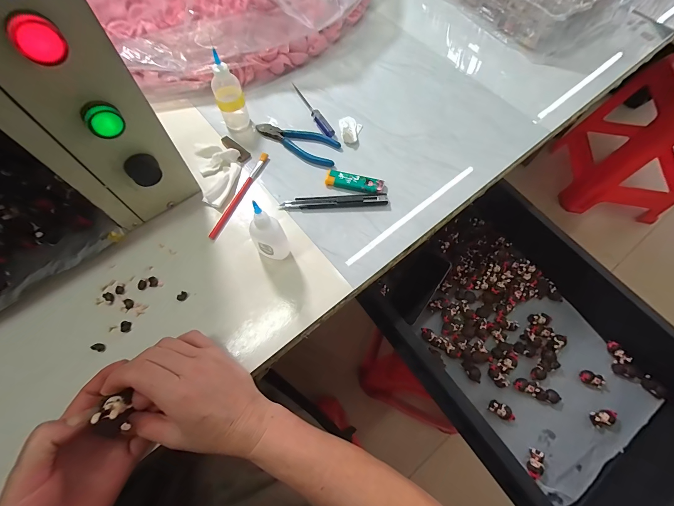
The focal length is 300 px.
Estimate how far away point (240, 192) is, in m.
0.409
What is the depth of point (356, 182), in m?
0.411
